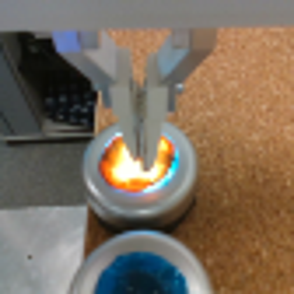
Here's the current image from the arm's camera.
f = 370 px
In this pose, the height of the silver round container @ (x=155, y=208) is 0.040 m.
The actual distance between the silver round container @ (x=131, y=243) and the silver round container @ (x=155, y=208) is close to 0.024 m.
